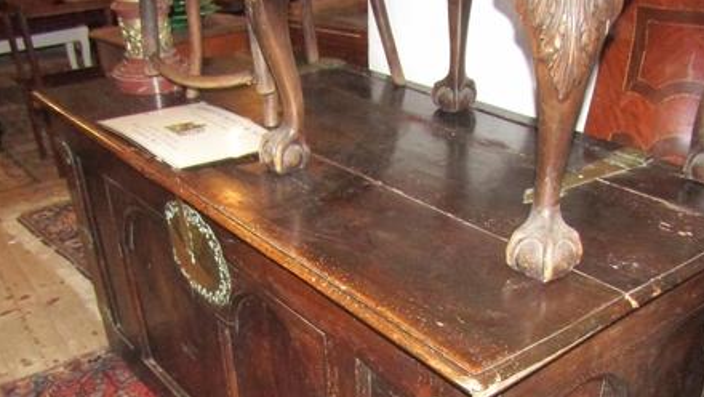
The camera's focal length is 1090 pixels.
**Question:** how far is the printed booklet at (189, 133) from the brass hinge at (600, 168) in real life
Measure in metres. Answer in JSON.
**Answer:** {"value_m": 0.63}

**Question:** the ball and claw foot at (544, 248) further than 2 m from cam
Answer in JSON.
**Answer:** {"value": false}

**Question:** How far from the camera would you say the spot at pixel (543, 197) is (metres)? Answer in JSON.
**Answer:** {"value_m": 1.25}

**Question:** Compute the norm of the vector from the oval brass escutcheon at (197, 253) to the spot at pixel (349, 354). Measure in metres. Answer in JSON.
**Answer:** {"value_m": 0.37}

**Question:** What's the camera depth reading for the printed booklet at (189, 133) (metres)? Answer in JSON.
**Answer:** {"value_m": 1.69}

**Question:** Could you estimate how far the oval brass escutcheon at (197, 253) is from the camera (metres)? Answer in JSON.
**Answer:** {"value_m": 1.60}

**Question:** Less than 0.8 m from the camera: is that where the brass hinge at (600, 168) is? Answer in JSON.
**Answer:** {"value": false}

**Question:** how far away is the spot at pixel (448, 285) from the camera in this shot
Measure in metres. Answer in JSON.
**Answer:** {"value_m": 1.28}

